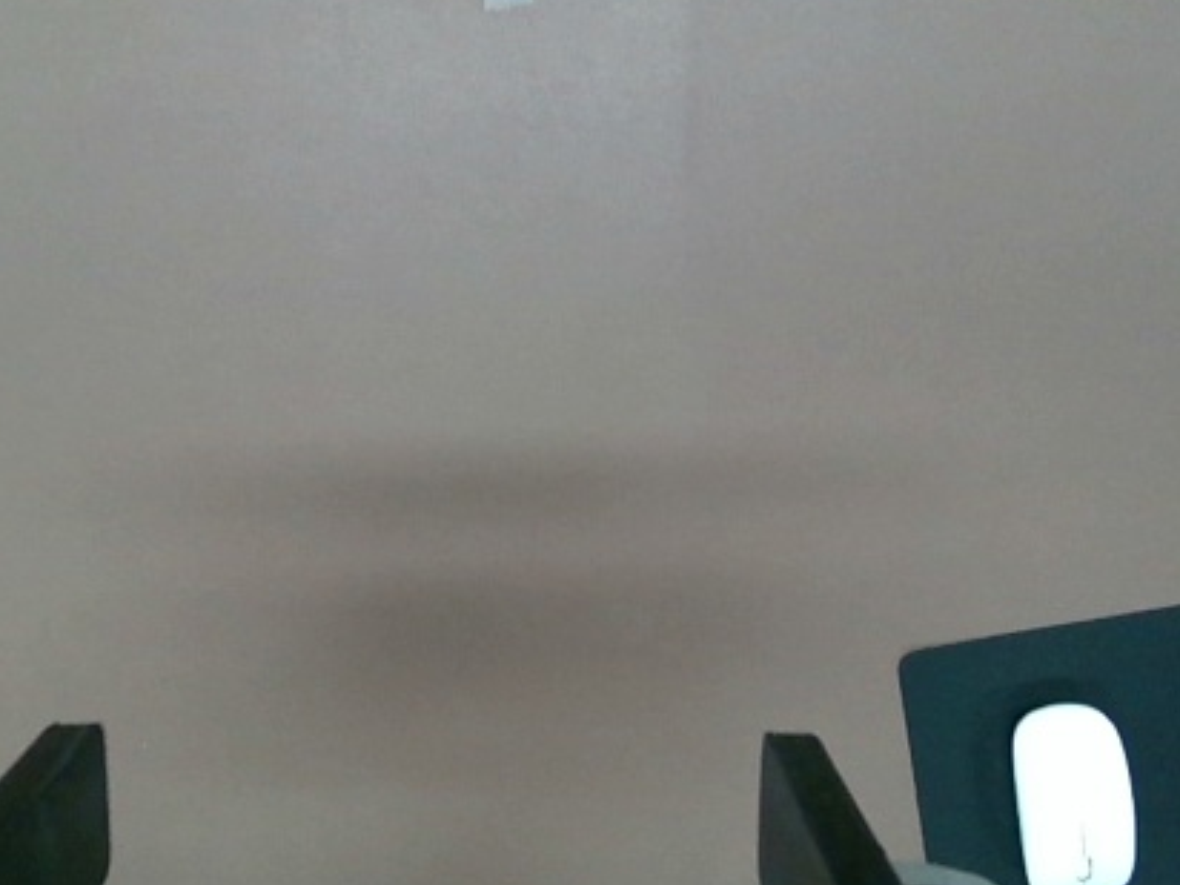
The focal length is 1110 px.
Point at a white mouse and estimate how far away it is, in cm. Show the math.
Pixel: (1075, 794)
Edges: (1017, 809), (1134, 795)
Apparent span = sqrt((1134 - 1017)**2 + (809 - 795)**2) = 118 px
Physical span ~ 6.0 cm
Distance from the camera = focal length * physical span / apparent span = 1110 * 6.0 / 118 = 56.4 cm
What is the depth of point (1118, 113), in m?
0.554
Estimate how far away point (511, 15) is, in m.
0.560
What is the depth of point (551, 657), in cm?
59.7
